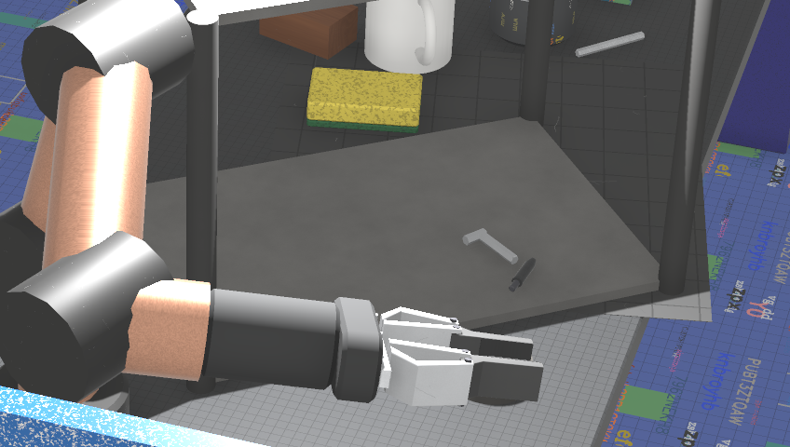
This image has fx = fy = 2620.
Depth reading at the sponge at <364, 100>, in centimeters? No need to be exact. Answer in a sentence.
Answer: The camera is 228 centimetres from the sponge at <364, 100>.
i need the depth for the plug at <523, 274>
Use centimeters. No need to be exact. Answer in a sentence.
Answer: The camera is 208 centimetres from the plug at <523, 274>.
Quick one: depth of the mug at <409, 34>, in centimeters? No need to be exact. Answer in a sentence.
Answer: Its depth is about 235 centimetres.
